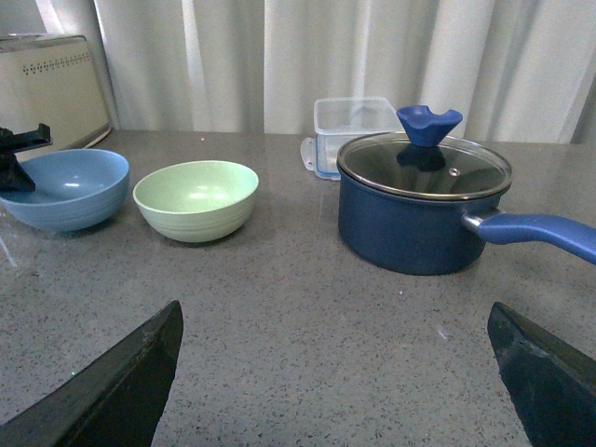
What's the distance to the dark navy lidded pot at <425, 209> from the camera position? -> Roughly 0.318 m
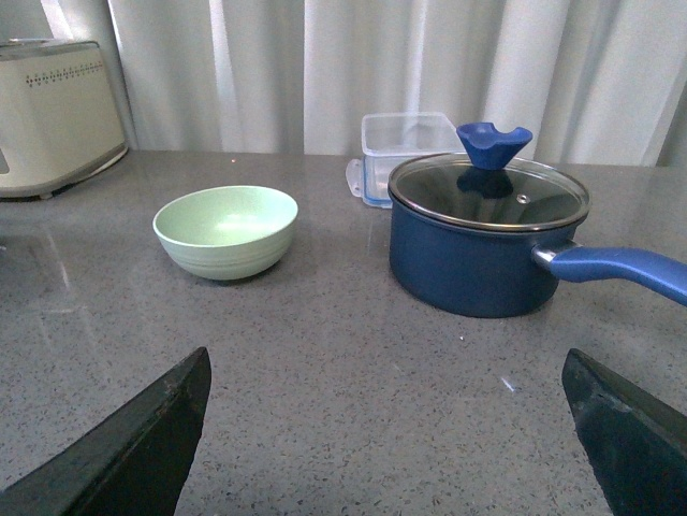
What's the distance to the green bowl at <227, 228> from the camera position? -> Roughly 0.472 m
